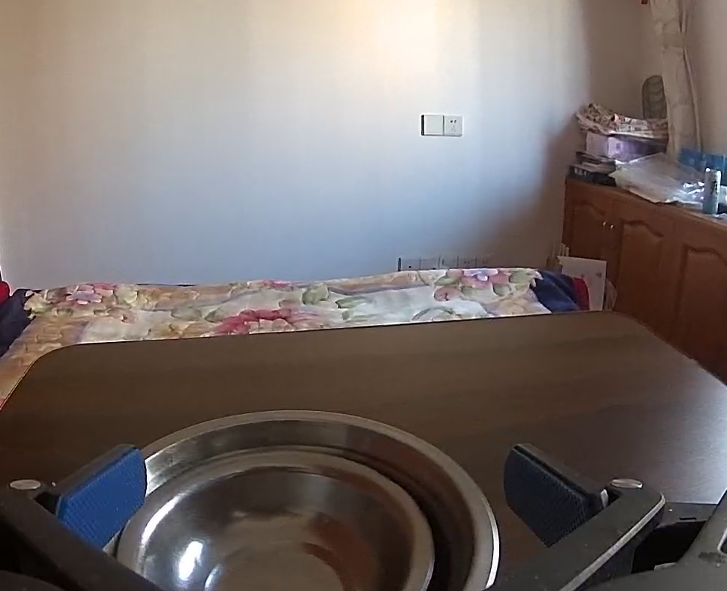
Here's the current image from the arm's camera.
greater camera distance (point x=569, y=300, point x=563, y=97)	point x=563, y=97
nearest pick (point x=688, y=477, the floral quilt @ x=294, y=304)	point x=688, y=477
